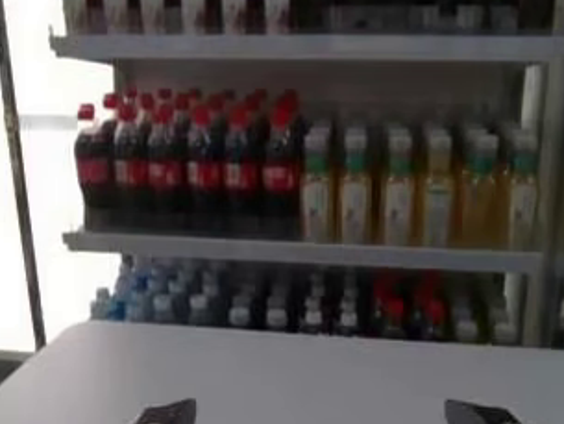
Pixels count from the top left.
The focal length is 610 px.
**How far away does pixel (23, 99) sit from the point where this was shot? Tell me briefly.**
The depth of pixel (23, 99) is 180.7 cm.

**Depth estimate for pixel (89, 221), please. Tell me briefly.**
The z-distance from the camera to pixel (89, 221) is 119.3 cm.

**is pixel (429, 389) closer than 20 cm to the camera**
No.

